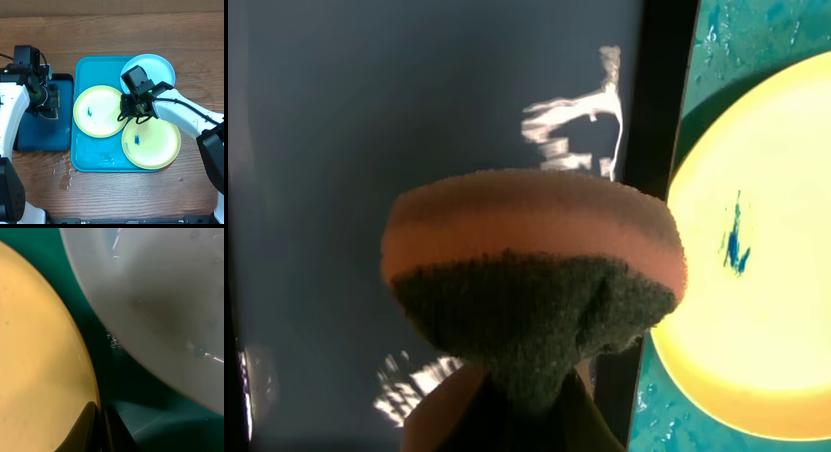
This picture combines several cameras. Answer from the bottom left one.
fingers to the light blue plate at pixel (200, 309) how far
Distance is 65 mm.
